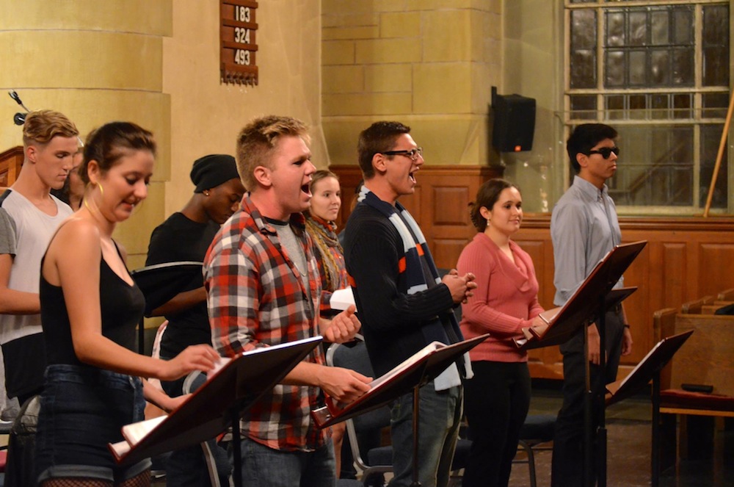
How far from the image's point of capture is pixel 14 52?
34.0ft

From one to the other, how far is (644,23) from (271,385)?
418 inches

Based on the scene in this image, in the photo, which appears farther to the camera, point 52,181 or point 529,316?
point 529,316

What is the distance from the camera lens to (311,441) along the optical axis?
4.09 metres

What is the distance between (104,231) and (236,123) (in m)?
8.24

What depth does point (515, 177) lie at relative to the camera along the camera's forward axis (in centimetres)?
1382

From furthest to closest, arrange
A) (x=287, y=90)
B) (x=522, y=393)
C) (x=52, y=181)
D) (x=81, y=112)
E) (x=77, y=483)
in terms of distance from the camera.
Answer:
(x=287, y=90), (x=81, y=112), (x=522, y=393), (x=52, y=181), (x=77, y=483)

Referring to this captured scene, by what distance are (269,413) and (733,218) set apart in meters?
8.85

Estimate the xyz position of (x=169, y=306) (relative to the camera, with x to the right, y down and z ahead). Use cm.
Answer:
(-69, 22, 588)

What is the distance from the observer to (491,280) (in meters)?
6.85

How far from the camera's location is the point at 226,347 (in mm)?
3915

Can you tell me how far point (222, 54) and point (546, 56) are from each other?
3.39 m

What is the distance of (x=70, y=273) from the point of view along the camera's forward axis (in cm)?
349

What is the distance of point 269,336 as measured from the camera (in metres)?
4.03

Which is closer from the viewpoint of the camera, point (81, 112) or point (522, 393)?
point (522, 393)

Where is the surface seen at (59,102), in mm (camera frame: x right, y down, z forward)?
(-1872, -859, 10250)

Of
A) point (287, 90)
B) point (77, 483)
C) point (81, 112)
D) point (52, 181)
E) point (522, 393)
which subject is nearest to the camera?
point (77, 483)

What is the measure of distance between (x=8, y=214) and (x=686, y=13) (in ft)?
30.4

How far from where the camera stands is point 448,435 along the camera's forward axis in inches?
216

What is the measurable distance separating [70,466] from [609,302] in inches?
130

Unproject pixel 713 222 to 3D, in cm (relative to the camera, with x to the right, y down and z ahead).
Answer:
(246, -15, 1193)

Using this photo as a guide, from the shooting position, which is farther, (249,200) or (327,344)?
(327,344)

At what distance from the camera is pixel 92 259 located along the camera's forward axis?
354 cm
